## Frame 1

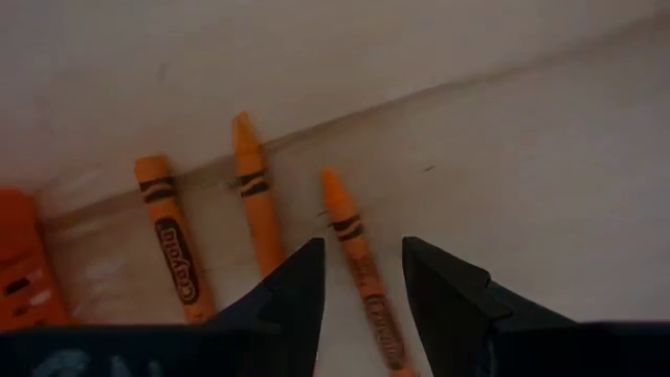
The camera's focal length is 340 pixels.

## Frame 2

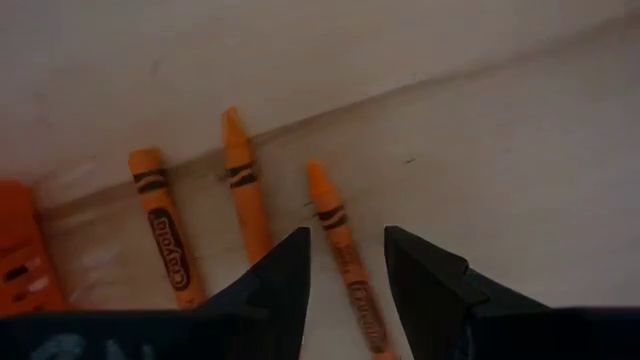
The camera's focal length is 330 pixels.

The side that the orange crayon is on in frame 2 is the left.
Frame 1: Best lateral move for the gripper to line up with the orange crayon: left.
